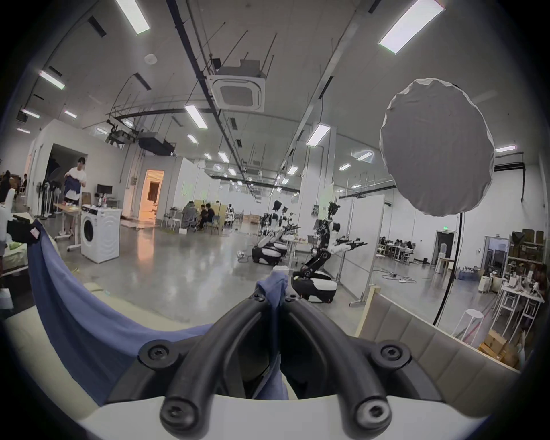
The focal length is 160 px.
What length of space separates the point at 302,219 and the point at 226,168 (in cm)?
470.2

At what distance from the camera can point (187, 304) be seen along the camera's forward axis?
1609 mm

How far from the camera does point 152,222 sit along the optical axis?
590.1 centimetres

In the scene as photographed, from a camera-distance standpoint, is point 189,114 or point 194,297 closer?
point 194,297

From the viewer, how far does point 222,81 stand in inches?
81.05

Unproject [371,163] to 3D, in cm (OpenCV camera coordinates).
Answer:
(504.4, -294.6, 724.8)

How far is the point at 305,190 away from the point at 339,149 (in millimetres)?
3038

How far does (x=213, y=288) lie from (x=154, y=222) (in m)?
6.064

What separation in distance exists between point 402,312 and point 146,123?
9.162 m

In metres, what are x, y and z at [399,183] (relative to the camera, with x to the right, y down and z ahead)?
(0.865, -0.257, 0.902)

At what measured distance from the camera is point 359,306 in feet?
7.103

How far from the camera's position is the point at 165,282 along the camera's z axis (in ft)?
6.385

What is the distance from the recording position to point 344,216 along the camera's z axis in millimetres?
3436

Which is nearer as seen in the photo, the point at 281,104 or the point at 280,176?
the point at 281,104

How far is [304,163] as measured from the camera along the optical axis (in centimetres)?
653.8

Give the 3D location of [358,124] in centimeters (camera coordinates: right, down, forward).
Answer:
(321.8, -369.3, 506.9)

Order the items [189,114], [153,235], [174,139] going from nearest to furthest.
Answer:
1. [189,114]
2. [153,235]
3. [174,139]

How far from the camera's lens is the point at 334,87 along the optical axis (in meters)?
3.591

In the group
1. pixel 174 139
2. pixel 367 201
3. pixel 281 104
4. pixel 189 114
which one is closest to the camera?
pixel 367 201

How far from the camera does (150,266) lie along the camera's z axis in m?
2.255

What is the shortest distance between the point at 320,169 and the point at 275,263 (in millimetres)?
4230

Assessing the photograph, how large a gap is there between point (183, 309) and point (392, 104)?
103.81 inches

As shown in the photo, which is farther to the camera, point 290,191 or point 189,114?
point 290,191
